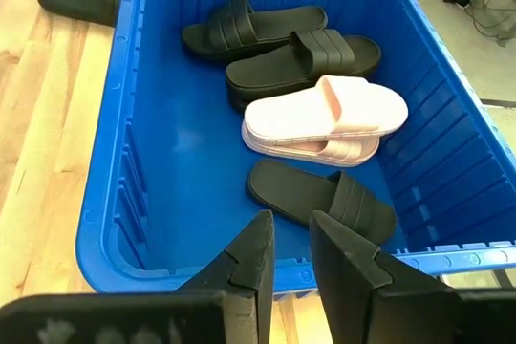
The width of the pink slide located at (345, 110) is 10.1 cm.
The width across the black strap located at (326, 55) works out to 8.5 cm.
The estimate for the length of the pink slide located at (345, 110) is 25.1 cm.
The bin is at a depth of 43.5 cm.
